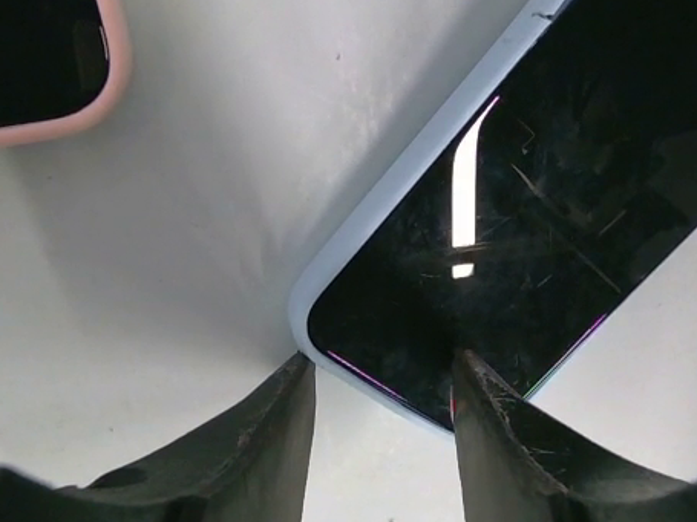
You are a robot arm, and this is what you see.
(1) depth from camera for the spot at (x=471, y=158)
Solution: about 13.2 cm
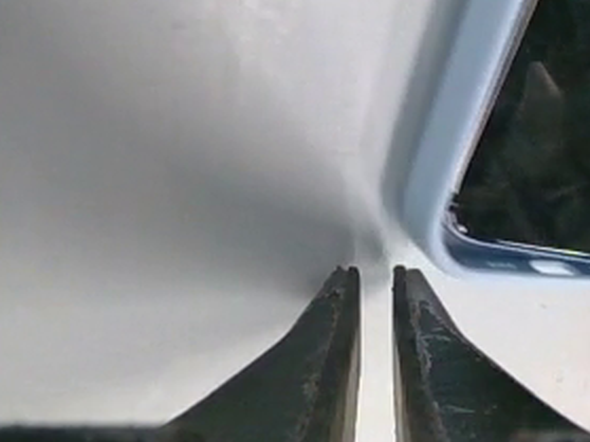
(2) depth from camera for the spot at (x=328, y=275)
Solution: about 14.9 cm
